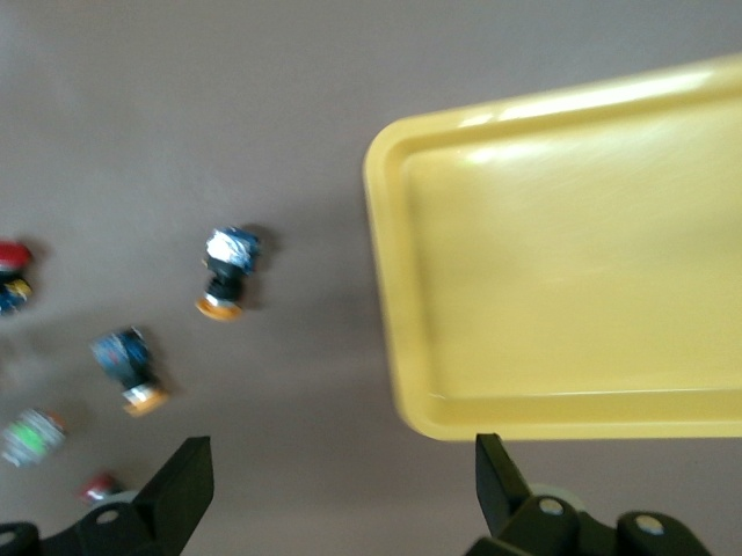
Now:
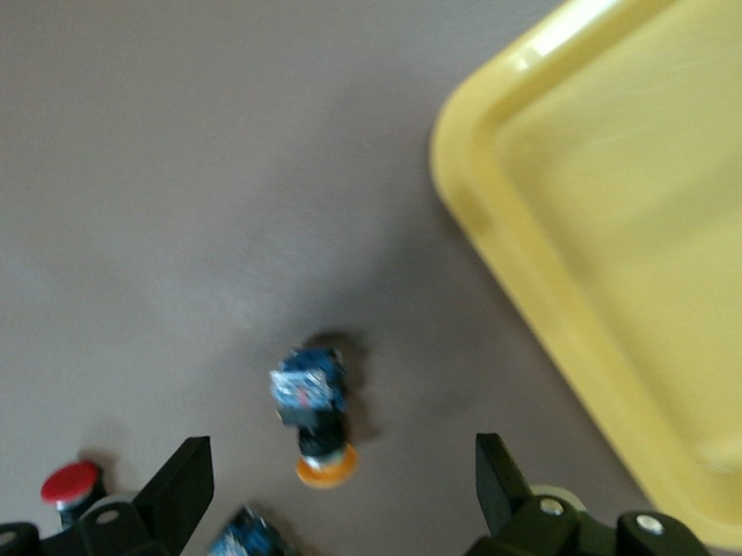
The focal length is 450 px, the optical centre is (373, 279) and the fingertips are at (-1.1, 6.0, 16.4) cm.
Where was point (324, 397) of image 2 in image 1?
[242, 260]
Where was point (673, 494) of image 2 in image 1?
[417, 407]
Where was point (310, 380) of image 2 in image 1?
[238, 245]
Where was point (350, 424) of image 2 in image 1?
[245, 291]
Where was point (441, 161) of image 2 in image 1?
[370, 155]
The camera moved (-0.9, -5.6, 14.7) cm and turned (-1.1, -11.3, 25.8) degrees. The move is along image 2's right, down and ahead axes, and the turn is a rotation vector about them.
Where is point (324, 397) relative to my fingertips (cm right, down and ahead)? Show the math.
Match in image 1: (242, 260)
Lens distortion: small
Without the rotation = (242, 260) rotated by (1.1, 11.3, -25.8) degrees = (334, 290)
Shift in y = 290 - 397 = -107 px
Pixels from centre = 290 - 279 = 11 px
Depth = (focal length * move down - pixels from centre * move ahead) / shift = (450 * (-5.6) - 11 * 14.7) / (-107) = (-2520 - 161.7) / (-107) = -2681.7 / (-107) = 25.1 cm
Right of the camera = (x - centre x) * depth / focal length = (324 - 373) * 25.1 / 450 = -2.7 cm
Down from the camera = (y - centre y) * depth / focal length = (397 - 279) * 25.1 / 450 = 6.6 cm
From the fingertips = (right, down, depth) - fingertips = (-2.7, 6.6, 25.1) - (-1.1, 6.0, 16.4) = (-1.6, 0.6, 8.7) cm
Would the fingertips close on that exact spot? no
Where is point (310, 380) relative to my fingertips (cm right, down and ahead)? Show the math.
Match in image 1: (238, 245)
Lens distortion: small
Without the rotation = (238, 245) rotated by (1.1, 11.3, -25.8) degrees = (325, 279)
Shift in y = 279 - 380 = -101 px
Pixels from centre = 279 - 279 = 0 px
Depth = (focal length * move down - pixels from centre * move ahead) / shift = (450 * (-5.6) - 0 * 14.7) / (-101) = (-2520 - 0) / (-101) = -2520 / (-101) = 25.0 cm
Right of the camera = (x - centre x) * depth / focal length = (310 - 373) * 25.0 / 450 = -3.5 cm
Down from the camera = (y - centre y) * depth / focal length = (380 - 279) * 25.0 / 450 = 5.6 cm
From the fingertips = (right, down, depth) - fingertips = (-3.5, 5.6, 25.0) - (-1.1, 6.0, 16.4) = (-2.4, -0.4, 8.6) cm
Would the fingertips close on that exact spot? no
